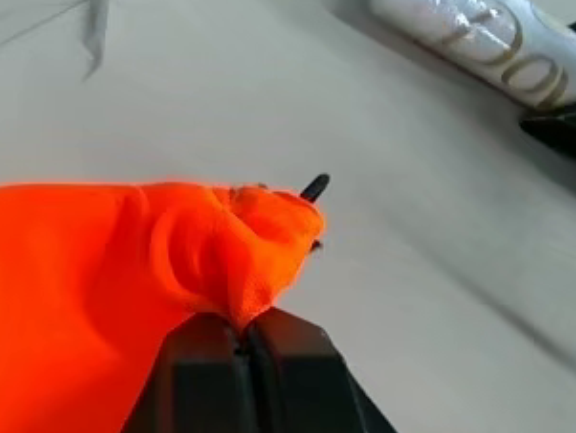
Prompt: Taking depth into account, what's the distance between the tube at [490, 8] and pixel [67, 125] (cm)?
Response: About 17.2 cm.

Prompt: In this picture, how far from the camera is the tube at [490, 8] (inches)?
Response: About 12.2 in.

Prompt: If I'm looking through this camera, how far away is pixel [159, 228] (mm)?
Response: About 103 mm.

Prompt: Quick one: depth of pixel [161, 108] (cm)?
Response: About 24.9 cm.

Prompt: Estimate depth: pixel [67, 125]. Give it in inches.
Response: About 9.0 in.

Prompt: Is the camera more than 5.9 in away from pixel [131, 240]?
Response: No.

